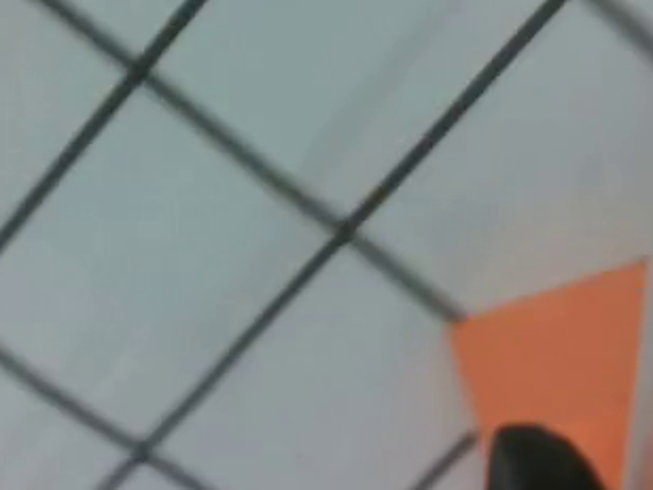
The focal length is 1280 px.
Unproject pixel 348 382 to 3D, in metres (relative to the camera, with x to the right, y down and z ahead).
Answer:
(0.004, 0.026, 0.247)

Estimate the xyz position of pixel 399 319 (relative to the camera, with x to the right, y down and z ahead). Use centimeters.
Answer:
(1.4, 1.4, 24.3)

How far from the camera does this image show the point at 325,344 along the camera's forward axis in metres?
0.243

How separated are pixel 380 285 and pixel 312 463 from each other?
0.131 feet

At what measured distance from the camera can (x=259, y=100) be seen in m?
0.221

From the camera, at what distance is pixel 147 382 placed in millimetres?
242

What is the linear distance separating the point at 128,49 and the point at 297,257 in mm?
50

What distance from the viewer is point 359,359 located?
0.805ft

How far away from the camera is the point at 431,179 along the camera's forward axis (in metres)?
0.232

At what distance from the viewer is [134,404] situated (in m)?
0.243

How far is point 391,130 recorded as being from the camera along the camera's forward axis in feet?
0.744

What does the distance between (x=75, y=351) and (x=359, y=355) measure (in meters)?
0.053

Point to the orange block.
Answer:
(571, 353)

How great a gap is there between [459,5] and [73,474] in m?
0.115

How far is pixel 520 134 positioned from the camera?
23.0 cm
